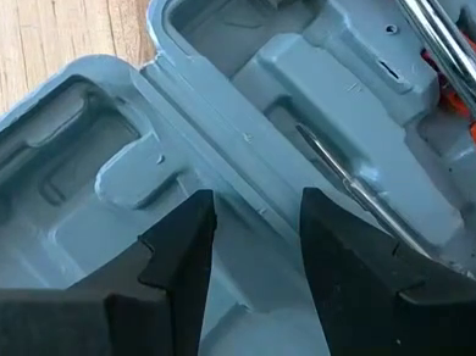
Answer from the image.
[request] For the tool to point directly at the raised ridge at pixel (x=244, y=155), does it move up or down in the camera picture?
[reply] up
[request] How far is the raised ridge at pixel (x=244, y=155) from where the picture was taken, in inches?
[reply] 4.1
